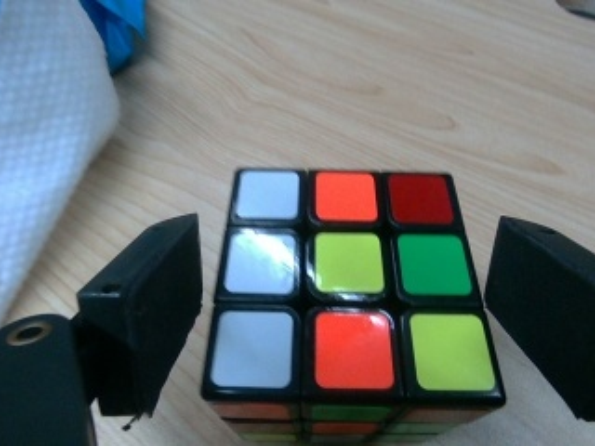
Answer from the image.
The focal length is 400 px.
The distance between the lens and the surface at <423, 153> is 182 millimeters.
Taking depth into account, the surface at <571, 91> and the surface at <333, 363> are 215 millimeters apart.
Along the camera's viewing axis, the surface at <149, 277> is 70 millimeters out.
In this image, the depth of the surface at <333, 363> is roughly 70 millimeters.
Looking through the camera, the surface at <129, 54> is about 211 millimeters away.
